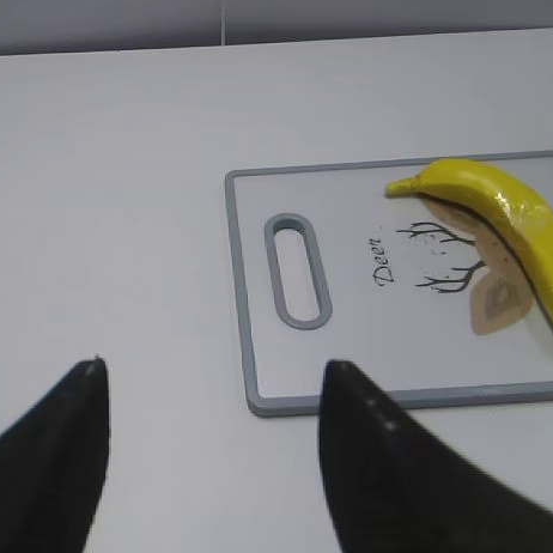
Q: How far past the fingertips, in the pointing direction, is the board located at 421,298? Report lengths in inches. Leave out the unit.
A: 11.3
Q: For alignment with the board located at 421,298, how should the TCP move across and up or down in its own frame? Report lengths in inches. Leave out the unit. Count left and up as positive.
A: [-6.1, -4.3]
